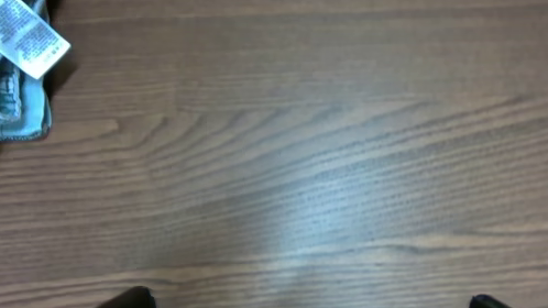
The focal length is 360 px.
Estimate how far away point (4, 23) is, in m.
0.232
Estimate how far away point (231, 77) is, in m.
0.306
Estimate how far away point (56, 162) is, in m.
0.277
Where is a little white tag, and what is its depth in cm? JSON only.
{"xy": [12, 30], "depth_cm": 23.6}
